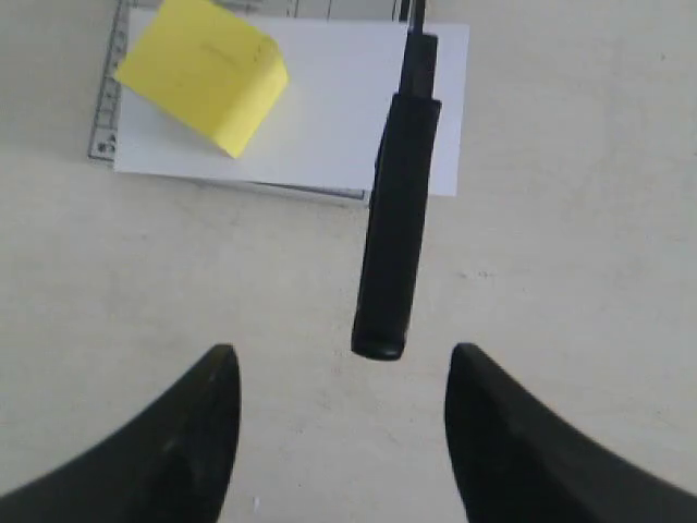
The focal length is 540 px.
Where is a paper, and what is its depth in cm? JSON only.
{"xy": [199, 62], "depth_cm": 26.9}
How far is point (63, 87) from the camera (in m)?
0.370
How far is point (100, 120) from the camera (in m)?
0.329
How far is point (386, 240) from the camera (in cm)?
18.0
